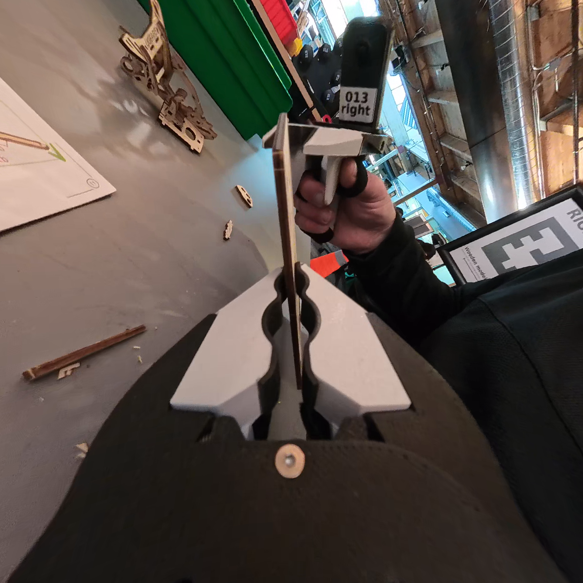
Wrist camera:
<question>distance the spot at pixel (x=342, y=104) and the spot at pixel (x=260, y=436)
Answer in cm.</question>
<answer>About 33.1 cm.</answer>
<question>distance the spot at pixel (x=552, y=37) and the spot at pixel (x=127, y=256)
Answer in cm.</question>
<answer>About 501.5 cm.</answer>
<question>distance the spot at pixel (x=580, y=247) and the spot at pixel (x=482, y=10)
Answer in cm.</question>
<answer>About 425.3 cm.</answer>
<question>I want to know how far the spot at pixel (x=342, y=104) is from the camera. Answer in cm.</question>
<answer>About 26.5 cm.</answer>
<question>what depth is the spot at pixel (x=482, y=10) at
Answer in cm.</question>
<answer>About 286.7 cm.</answer>
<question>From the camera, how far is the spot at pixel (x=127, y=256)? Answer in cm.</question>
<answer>About 15.6 cm.</answer>
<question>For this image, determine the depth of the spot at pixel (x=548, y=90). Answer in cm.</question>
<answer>About 312.3 cm.</answer>
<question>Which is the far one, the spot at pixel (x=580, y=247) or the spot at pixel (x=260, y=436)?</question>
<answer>The spot at pixel (x=580, y=247).</answer>
